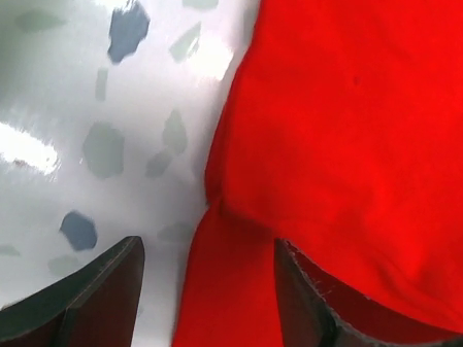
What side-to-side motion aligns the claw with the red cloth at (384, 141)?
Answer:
69 mm to the right
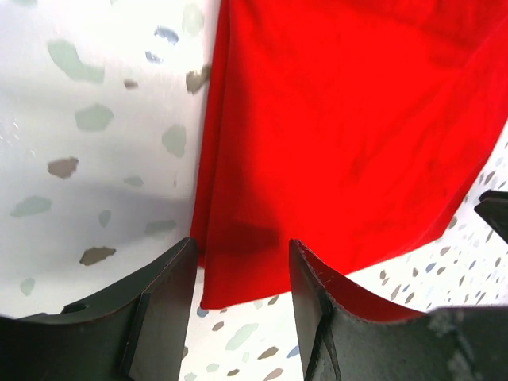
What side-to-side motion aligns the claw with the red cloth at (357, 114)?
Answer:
69 mm to the right
